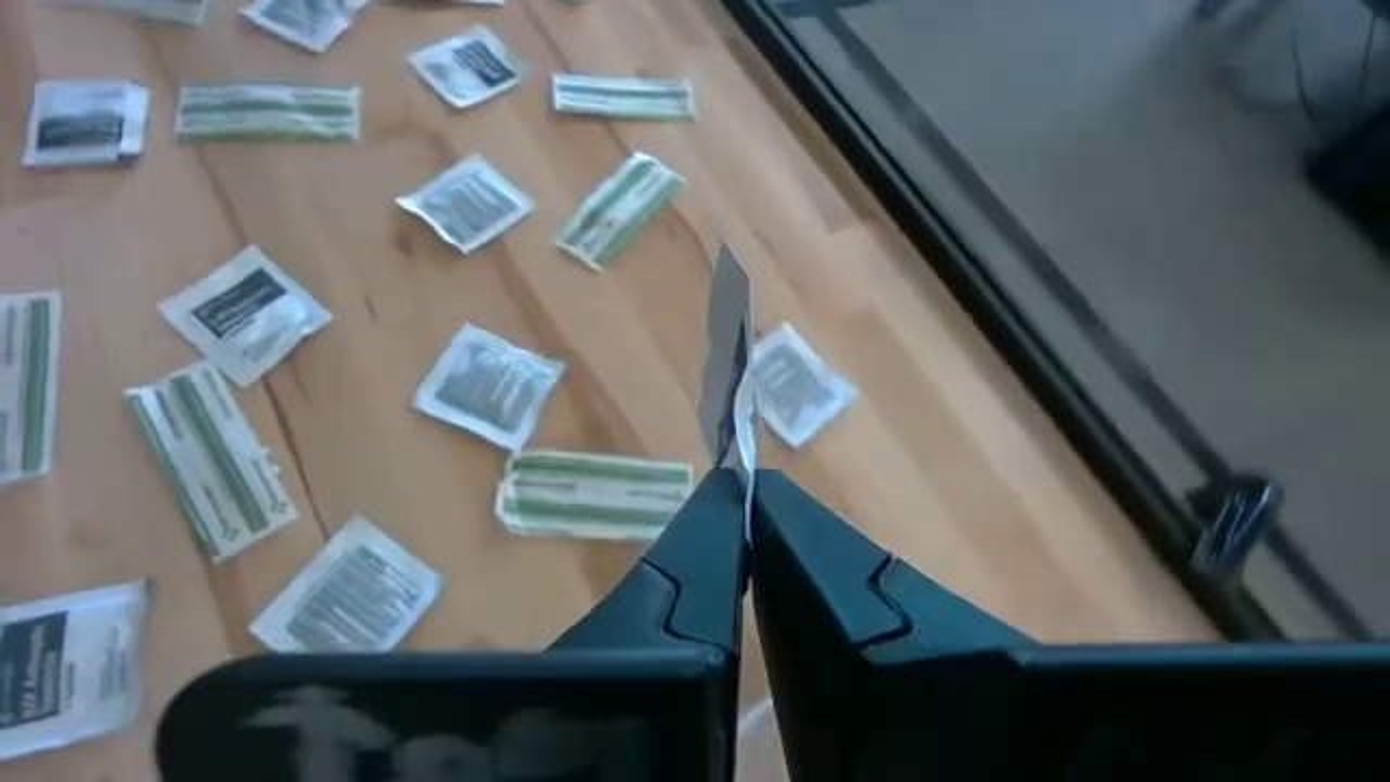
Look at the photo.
Where would the square white packet at x=244, y=313 land, top or bottom, once the image is given a quarter-turn counterclockwise?
Bottom.
Which edge of the photo, left or right, is the square white packet at x=244, y=313 nearer to?
Left.
Scanning the photo from the right edge inward, does the narrow pale green-and-white bandage strip at x=620, y=207 show up earlier than the green strip at x=185, y=392?
Yes.
If the narrow pale green-and-white bandage strip at x=620, y=207 is to end up where the green strip at x=185, y=392 is now, must it go left or right in the camera view?
Left.
